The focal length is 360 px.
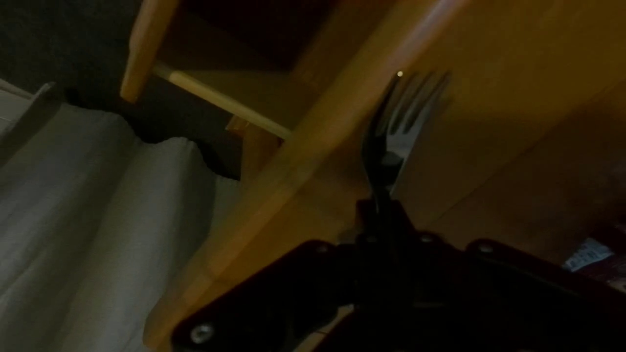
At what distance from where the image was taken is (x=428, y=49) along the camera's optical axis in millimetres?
134

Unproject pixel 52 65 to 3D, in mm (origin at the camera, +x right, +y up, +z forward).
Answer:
(-724, 311, 989)

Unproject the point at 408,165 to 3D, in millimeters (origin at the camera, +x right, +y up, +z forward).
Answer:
(45, 6, 171)

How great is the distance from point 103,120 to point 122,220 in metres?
0.335

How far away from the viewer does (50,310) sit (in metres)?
0.661

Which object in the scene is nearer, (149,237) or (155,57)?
(155,57)

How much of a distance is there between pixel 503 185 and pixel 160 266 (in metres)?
0.744

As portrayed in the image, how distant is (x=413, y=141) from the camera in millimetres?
152

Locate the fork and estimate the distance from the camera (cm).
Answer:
[406, 139], 15.1 cm

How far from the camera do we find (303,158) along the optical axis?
0.554 ft

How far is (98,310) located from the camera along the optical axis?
0.686m

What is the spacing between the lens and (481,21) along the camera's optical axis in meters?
0.129

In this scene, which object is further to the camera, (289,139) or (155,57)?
(155,57)

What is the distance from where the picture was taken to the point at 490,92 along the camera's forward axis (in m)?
0.149

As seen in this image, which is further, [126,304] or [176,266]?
[176,266]

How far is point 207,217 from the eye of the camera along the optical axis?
1019 millimetres

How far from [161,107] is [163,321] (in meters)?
0.946

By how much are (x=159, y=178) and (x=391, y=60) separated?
0.931 metres
